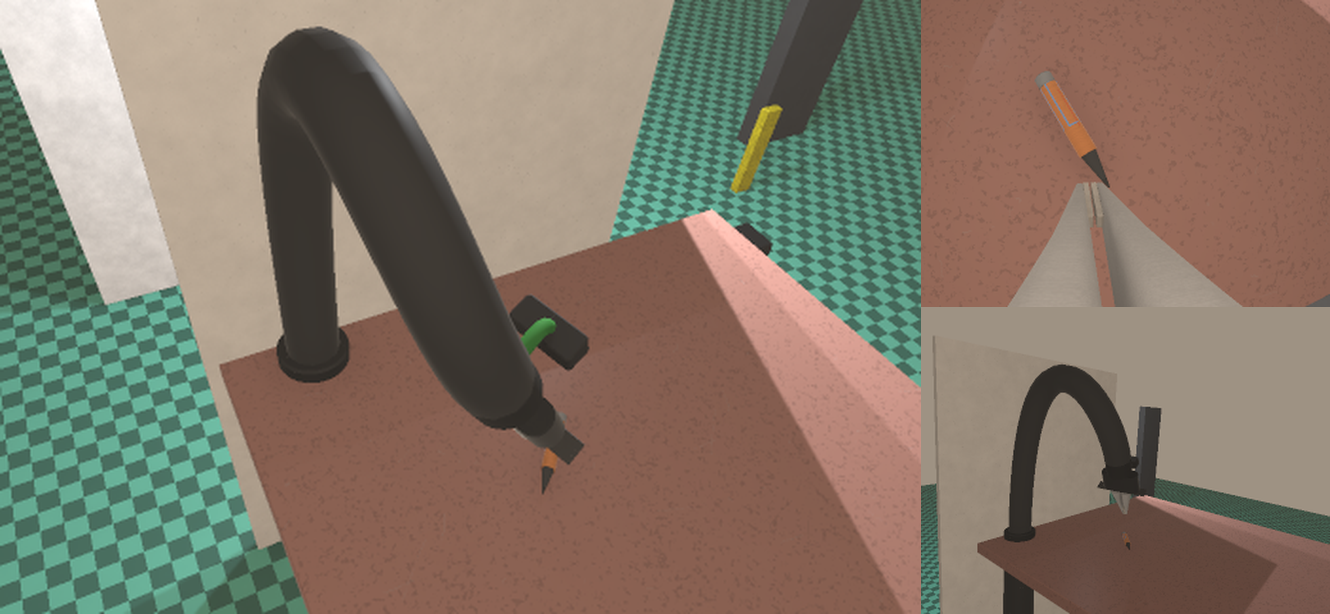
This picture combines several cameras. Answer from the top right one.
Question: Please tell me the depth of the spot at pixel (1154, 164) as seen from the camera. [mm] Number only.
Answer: 256

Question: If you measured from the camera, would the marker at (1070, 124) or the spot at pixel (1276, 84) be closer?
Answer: marker at (1070, 124)

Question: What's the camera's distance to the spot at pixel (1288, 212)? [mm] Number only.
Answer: 269

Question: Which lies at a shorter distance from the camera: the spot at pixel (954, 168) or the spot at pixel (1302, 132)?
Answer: spot at pixel (954, 168)

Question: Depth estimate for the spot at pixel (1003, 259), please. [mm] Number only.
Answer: 222

